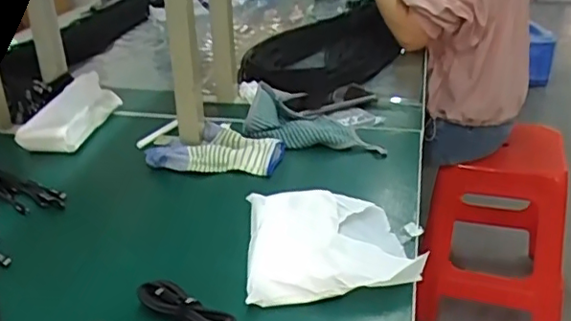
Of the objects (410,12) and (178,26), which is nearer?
(178,26)

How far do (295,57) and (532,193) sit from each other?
665 millimetres

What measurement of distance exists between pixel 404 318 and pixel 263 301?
13.1 cm

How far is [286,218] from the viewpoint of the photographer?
0.634m

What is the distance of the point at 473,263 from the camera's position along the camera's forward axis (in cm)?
202.7

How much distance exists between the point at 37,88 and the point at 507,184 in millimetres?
1041

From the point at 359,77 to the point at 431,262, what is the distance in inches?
28.43

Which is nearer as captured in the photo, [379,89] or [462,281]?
[379,89]

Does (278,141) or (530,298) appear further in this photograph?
(530,298)

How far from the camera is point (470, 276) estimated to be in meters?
1.533

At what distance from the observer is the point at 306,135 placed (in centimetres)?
85.5

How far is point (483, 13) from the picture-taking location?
3.387 ft

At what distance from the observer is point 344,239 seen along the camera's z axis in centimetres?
63.3

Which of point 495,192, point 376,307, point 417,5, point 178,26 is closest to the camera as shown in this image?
point 376,307

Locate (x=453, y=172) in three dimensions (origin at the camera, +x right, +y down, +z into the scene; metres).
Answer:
(0.424, 0.031, 1.480)

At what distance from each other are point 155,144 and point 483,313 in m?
1.046

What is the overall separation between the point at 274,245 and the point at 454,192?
1049mm

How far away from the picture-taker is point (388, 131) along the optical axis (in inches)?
35.14

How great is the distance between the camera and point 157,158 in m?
0.799

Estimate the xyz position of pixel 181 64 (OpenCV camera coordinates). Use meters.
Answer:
(-0.142, -0.131, 0.811)

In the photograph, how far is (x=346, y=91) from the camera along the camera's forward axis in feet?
3.344

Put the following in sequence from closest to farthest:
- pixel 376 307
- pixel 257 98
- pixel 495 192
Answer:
pixel 376 307 < pixel 257 98 < pixel 495 192

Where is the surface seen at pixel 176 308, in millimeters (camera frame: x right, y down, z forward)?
(-99, 134, 540)
